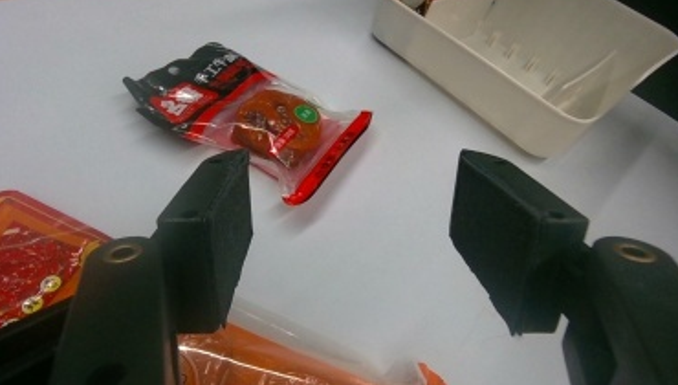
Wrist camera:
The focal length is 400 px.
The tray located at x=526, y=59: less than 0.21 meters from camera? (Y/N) N
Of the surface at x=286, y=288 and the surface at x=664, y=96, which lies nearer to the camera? The surface at x=286, y=288
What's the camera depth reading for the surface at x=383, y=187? Approximately 0.283 meters
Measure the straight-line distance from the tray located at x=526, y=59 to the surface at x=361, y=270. Approximately 0.319 meters
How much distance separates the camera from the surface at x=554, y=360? Approximately 0.234 meters
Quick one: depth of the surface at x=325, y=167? Approximately 0.260 meters
